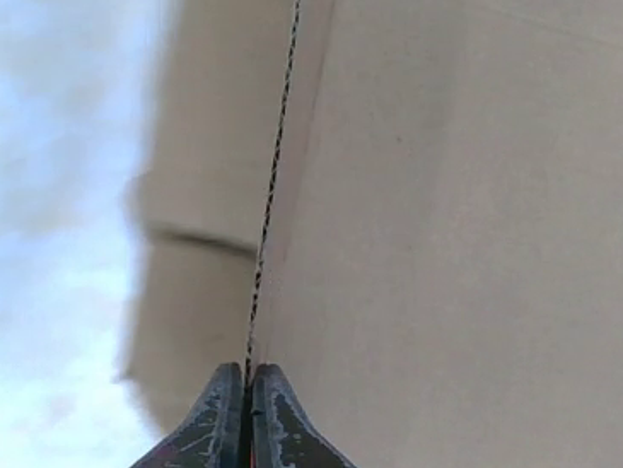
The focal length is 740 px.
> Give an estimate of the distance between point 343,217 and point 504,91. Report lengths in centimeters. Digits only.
7.1
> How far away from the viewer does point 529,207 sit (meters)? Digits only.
0.270
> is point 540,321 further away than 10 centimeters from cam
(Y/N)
Y
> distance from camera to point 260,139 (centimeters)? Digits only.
30.4
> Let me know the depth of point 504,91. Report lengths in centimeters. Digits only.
26.5
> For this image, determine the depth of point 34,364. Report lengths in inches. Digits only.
11.9
